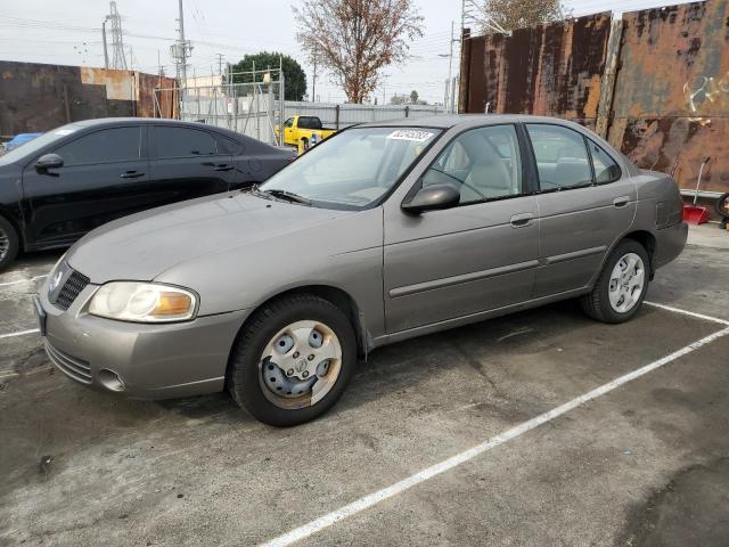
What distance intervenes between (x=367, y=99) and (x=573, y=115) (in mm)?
23724

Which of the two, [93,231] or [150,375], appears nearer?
[150,375]

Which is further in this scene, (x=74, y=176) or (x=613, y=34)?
(x=613, y=34)

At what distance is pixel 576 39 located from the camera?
9688 millimetres

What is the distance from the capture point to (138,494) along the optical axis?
2547 mm

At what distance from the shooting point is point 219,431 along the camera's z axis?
3055mm

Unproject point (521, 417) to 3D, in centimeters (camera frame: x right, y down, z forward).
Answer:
(86, 79, 321)

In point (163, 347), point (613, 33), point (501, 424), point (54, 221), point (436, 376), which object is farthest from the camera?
point (613, 33)

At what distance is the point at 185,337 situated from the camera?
268 cm

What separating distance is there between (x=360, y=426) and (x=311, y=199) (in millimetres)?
1368

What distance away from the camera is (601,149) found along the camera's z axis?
4531 millimetres

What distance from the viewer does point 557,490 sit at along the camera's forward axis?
2.58 metres

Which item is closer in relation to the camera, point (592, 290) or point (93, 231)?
point (93, 231)

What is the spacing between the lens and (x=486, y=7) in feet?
115

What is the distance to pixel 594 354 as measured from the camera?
13.4 feet

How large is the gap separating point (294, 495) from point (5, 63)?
24.3m

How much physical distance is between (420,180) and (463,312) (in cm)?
87

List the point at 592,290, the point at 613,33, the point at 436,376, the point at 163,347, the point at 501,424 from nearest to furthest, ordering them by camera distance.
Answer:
the point at 163,347, the point at 501,424, the point at 436,376, the point at 592,290, the point at 613,33

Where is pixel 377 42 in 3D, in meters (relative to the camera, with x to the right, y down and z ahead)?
(0.69, -12.08, 30.58)

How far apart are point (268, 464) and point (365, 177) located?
5.96 ft

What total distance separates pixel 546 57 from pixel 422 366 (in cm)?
818

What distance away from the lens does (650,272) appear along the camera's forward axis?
480 cm

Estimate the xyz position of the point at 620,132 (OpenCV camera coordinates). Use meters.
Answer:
(4.11, -2.26, 9.39)
